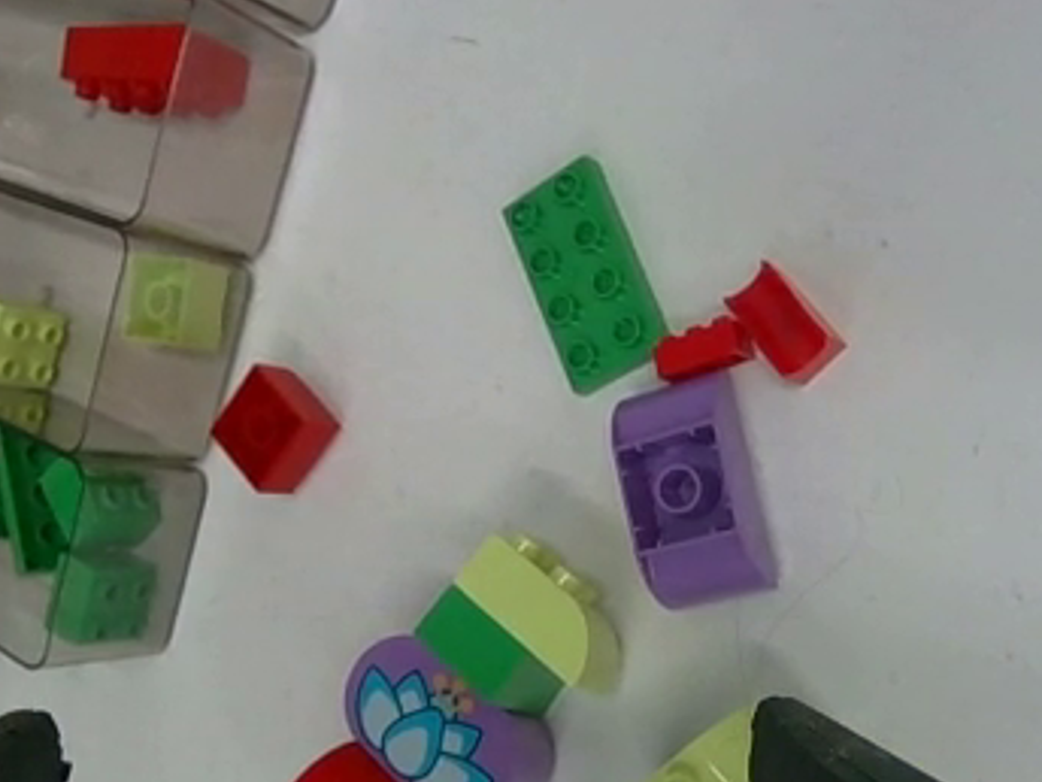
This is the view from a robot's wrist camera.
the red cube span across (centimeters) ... 3.8
